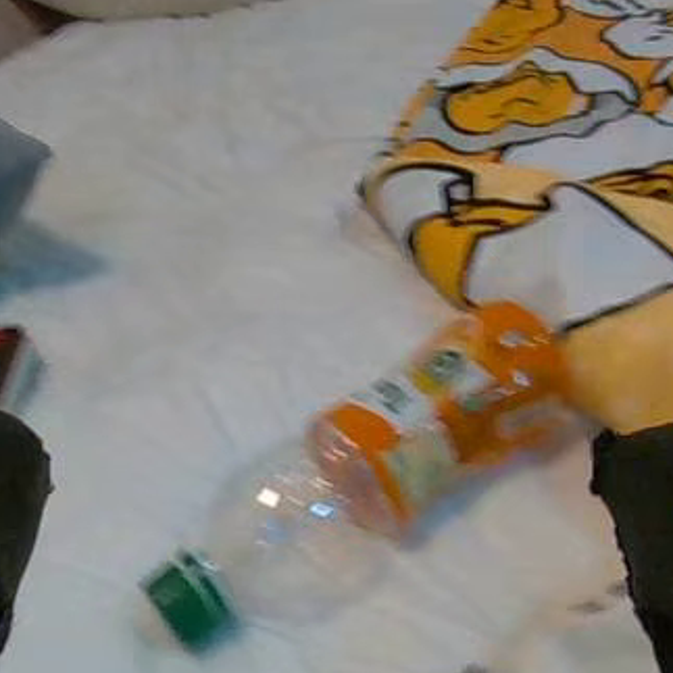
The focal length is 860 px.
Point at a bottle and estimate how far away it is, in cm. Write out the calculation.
Pixel: (305, 524)
Edge pixels: (170, 626), (557, 348)
Span in pixels = sqrt((557 - 170)^2 + (626 - 348)^2) = 477 px
True span ≈ 17.1 cm
Depth = focal length * true span / span in pixels = 860 * 17.1 / 477 = 30.8 cm
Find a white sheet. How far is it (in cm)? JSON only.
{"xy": [194, 288], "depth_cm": 50.9}
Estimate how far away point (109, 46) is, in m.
1.045
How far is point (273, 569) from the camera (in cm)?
31.7
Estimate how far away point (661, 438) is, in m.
0.093
